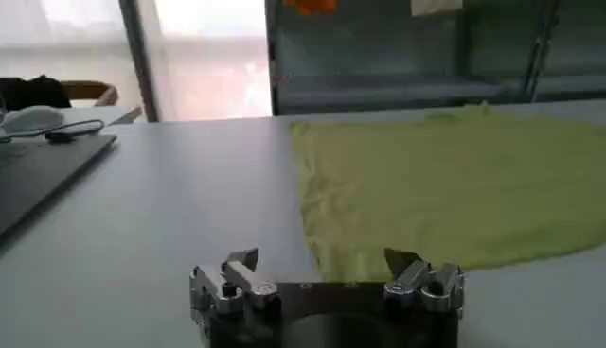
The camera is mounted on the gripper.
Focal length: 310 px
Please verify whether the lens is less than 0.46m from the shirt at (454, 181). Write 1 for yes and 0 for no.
1
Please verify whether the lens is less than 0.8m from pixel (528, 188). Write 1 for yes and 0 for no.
1
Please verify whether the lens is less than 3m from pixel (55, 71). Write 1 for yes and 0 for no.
1
